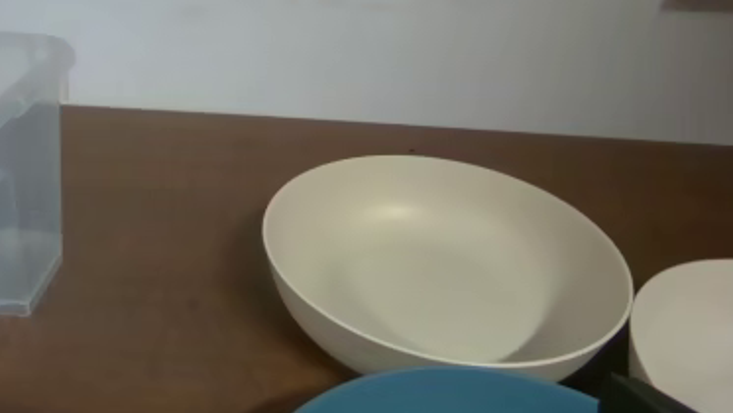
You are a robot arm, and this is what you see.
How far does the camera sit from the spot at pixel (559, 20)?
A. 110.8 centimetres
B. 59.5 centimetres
B
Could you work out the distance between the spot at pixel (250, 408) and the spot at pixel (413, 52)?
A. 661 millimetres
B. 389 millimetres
B
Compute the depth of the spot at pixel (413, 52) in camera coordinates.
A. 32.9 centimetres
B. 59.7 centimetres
B
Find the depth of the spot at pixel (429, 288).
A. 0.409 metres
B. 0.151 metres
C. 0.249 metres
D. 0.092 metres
A
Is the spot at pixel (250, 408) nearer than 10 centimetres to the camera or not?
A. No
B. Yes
A
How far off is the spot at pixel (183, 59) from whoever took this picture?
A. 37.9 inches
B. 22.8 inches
B
